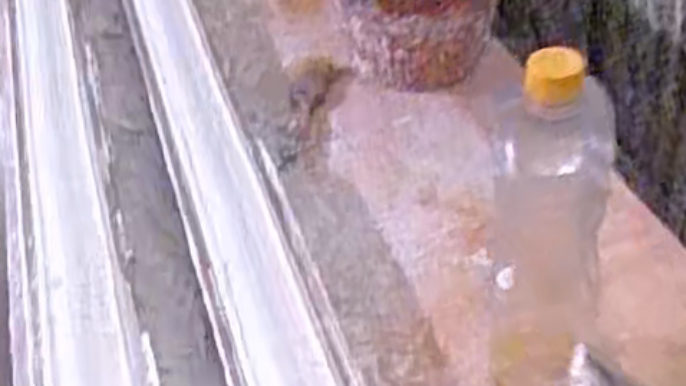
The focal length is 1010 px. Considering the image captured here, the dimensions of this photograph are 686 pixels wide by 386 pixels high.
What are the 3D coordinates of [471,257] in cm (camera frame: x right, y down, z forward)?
(11.4, 5.7, 91.5)

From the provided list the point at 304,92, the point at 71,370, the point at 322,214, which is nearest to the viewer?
the point at 71,370

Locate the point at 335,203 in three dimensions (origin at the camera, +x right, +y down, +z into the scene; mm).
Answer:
(-9, 10, 1044)

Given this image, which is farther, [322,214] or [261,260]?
[322,214]

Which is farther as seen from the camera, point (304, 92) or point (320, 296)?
point (304, 92)

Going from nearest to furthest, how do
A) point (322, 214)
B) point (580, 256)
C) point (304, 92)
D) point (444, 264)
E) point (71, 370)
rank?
point (580, 256) → point (71, 370) → point (444, 264) → point (322, 214) → point (304, 92)

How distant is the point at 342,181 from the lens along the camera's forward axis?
1.06 metres

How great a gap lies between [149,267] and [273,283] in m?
0.21

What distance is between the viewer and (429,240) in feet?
3.12

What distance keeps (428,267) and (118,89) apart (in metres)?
0.44

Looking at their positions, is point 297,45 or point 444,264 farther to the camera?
point 297,45

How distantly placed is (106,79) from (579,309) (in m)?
0.67

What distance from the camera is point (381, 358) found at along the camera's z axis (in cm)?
85.8

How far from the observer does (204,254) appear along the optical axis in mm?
901

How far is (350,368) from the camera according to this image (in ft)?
2.61

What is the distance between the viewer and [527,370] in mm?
809

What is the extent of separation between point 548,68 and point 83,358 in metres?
0.45

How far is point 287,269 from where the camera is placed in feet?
2.89

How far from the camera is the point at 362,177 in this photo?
3.467 ft

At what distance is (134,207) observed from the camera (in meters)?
1.08

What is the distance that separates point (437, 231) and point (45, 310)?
0.36 m

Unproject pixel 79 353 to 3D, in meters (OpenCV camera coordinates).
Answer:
(-0.220, 0.134, 0.837)

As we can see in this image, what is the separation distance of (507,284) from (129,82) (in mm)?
583
